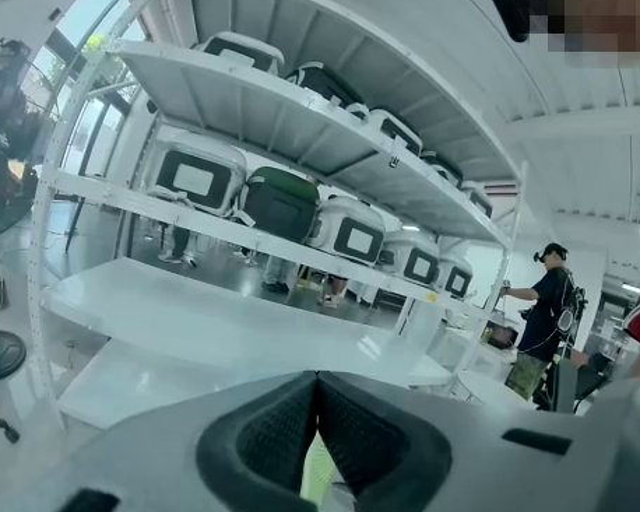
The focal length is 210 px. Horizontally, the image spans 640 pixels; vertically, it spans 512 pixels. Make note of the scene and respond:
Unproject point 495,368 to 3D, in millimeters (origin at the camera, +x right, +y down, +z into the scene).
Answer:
(1387, 862, 1251)

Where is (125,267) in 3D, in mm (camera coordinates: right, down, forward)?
(-944, 47, 793)

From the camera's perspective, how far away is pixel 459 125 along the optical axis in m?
0.865

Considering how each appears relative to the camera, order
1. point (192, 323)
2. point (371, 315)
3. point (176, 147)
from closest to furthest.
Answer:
point (176, 147)
point (192, 323)
point (371, 315)

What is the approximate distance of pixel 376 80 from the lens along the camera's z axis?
81.2 cm

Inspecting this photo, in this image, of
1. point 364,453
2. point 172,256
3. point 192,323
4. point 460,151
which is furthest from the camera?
point 172,256

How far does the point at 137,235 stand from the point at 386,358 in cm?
397.9

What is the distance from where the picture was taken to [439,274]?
1.053 m

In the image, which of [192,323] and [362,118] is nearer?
[362,118]

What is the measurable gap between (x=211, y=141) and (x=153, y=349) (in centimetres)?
69.0

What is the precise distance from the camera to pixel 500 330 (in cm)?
141.6

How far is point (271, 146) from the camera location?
38.76 inches

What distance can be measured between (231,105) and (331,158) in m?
0.486

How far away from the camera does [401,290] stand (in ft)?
2.423

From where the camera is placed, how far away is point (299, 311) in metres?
1.234

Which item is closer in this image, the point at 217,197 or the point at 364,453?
the point at 364,453

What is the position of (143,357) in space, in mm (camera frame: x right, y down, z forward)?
(-486, 275, 434)

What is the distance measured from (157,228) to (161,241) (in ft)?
2.126

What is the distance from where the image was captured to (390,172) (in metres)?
0.837

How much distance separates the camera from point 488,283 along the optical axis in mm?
3684

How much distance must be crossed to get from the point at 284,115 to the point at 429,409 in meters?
0.826

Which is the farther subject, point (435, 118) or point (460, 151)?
point (460, 151)

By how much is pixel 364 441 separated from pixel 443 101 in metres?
1.175
